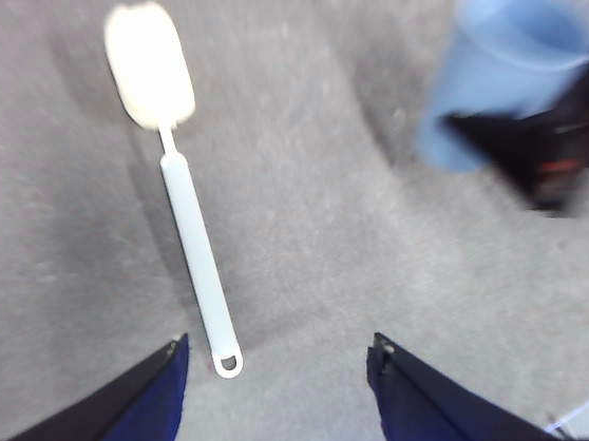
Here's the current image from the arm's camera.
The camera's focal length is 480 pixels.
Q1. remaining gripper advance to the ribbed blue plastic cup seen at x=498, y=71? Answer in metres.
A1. Something like 0.175 metres.

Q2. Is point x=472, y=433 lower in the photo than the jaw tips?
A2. Yes.

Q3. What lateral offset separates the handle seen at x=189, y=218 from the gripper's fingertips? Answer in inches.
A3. About 2.6 inches to the left, I think.

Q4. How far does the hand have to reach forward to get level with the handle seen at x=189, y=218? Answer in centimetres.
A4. Around 22.0 centimetres forward.

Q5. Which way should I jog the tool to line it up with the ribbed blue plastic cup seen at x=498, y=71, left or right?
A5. I'm going with right.

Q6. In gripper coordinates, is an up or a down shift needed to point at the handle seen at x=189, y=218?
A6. For pointing at the handle seen at x=189, y=218, the required vertical shift in the gripper's own frame is down.

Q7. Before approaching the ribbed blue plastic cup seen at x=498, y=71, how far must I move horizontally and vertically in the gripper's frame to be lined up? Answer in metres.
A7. Shift 0.123 metres to the right and 0.073 metres up.

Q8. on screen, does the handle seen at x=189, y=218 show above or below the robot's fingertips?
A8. In the 2D image, the handle seen at x=189, y=218 is above the robot's fingertips.

